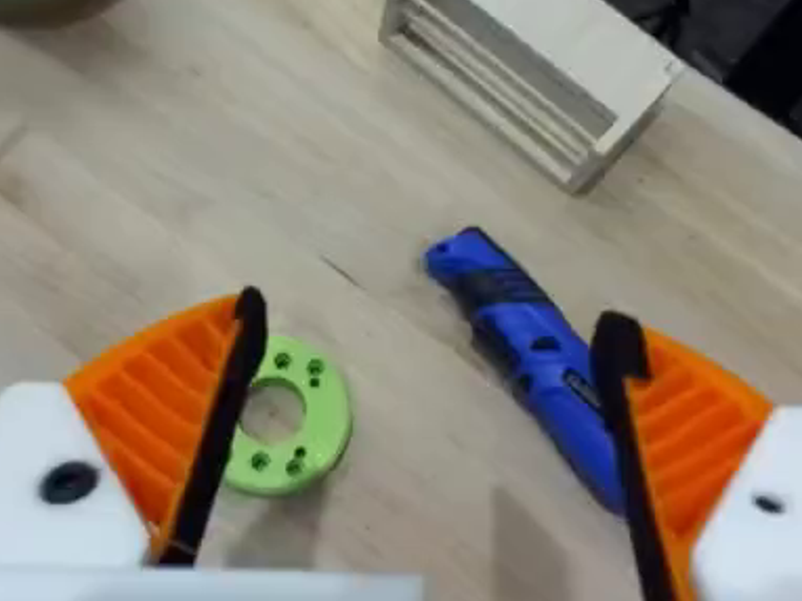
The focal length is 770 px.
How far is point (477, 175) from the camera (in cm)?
52.8
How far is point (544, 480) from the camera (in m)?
0.45
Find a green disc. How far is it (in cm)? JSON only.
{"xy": [269, 469], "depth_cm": 40.9}
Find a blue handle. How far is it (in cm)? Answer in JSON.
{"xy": [525, 337], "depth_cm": 44.3}
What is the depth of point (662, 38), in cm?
159.1
